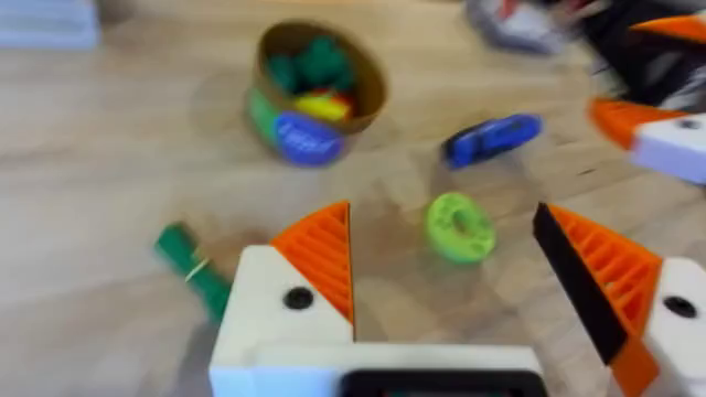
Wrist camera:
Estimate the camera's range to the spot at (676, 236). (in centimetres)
70 cm.
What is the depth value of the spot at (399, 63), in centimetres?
62 cm.
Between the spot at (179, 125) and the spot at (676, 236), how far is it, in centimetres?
81 cm.
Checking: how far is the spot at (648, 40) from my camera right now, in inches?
15 in.
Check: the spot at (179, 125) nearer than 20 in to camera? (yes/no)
Yes.
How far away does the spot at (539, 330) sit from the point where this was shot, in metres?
0.48 m.
